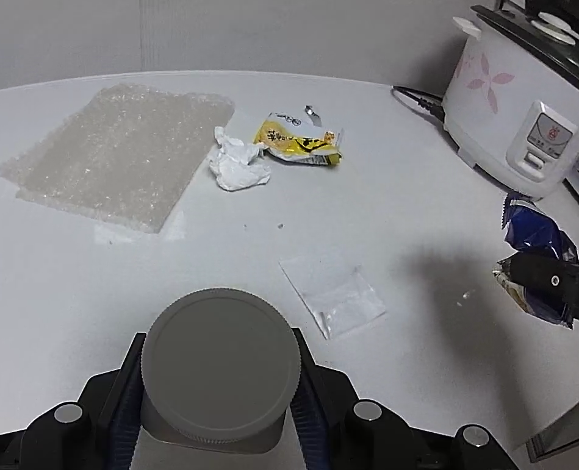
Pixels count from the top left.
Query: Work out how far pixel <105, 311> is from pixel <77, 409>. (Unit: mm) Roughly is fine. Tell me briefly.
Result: Looks like 190 mm.
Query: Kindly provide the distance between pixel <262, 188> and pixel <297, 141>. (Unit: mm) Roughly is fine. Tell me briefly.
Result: Roughly 69 mm.
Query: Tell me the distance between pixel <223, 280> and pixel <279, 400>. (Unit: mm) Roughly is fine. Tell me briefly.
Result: 206 mm or so.
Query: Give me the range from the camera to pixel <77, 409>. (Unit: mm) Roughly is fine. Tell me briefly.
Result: About 65 mm from the camera.
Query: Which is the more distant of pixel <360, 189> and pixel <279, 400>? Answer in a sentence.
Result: Pixel <360, 189> sits farther back.
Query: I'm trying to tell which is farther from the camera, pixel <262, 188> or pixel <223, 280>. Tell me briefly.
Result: Looks like pixel <262, 188>.
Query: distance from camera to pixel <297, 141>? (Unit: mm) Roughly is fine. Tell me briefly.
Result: Close to 382 mm.
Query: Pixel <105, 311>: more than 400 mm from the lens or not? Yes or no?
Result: no
